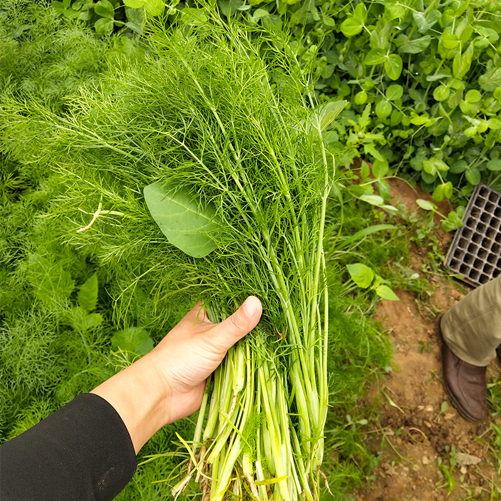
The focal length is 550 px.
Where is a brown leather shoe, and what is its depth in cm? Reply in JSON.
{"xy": [464, 384], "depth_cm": 94.5}
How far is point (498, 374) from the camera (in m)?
1.004
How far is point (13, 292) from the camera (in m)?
0.893
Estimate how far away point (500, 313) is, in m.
0.872
